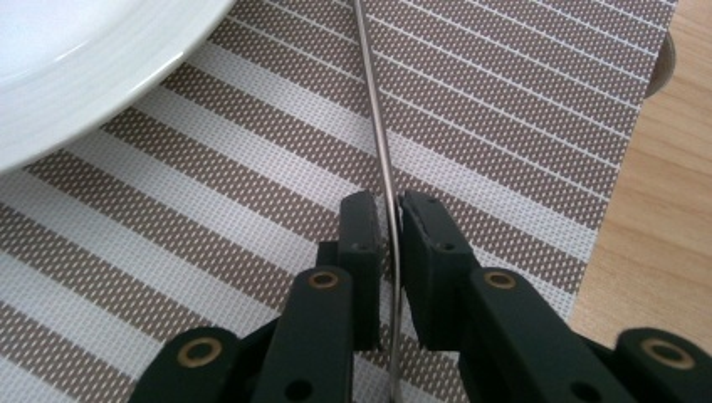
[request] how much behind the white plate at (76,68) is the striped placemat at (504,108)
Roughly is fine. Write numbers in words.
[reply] three centimetres
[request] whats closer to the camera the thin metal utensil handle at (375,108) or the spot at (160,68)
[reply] the spot at (160,68)
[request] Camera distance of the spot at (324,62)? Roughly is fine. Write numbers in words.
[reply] thirteen centimetres
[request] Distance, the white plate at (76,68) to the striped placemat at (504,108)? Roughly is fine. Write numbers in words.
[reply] thirteen centimetres
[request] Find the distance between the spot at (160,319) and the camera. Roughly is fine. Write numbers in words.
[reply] eleven centimetres
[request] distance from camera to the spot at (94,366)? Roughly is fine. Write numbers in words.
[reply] ten centimetres
